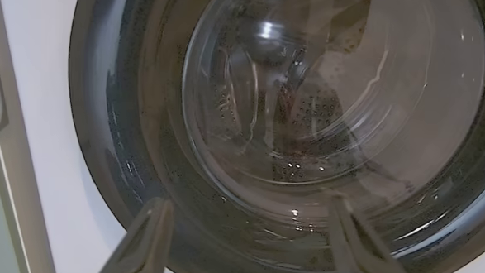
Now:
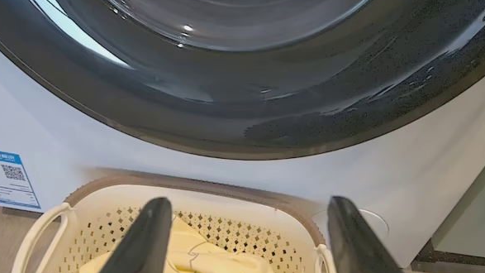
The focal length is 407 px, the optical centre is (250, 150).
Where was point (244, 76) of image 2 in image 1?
hidden
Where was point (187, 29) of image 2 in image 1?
[293, 213]
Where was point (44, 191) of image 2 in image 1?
out of view
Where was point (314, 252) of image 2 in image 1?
out of view
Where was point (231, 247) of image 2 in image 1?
out of view
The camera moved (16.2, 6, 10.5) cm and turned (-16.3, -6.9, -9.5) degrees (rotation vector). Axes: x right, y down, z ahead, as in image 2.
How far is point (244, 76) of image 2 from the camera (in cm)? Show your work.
Same point in image 1: hidden, so can't triangulate
Depth by eye ~ 34.8 cm
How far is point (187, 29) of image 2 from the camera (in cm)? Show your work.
Same point in image 1: (293, 213)
Lens distortion: small
Corrected for the turn = (293, 213) rotated by (16.3, 6.9, 9.5) degrees = (342, 107)
Parallax in x = 342 - 187 = 155 px
Pixels from centre = 342 - 250 = 92 px
Depth = (focal length * move right - pixels from centre * move ahead) / parallax = (407 * 16.2 - 92 * 10.5) / 155 = (6593.4 - 966) / 155 = 5627.4 / 155 = 36.3 cm
